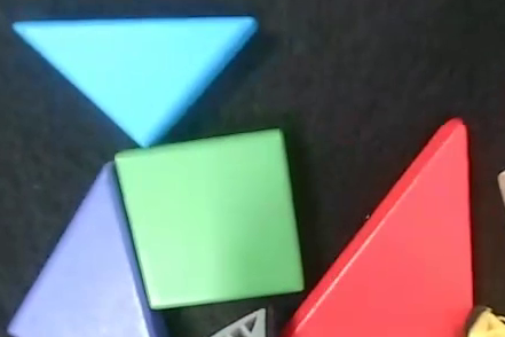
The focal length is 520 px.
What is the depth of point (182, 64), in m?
0.096
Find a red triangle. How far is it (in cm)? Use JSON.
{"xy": [396, 312], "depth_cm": 11.1}
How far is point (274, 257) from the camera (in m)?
0.107
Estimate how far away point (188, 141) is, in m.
0.103
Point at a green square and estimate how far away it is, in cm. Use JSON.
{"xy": [211, 216], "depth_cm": 10.4}
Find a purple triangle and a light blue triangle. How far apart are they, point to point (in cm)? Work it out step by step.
Purple triangle: pixel (80, 298), depth ≈ 11.1 cm
Light blue triangle: pixel (140, 68), depth ≈ 9.7 cm
Difference in the image plane ≈ 4.7 cm
Depth difference = 11.1 - 9.7 = 1.4 cm
Straight-line distance = √(difference in the image plane² + depth difference²) = √(4.7² + 1.4²) = 4.9 cm
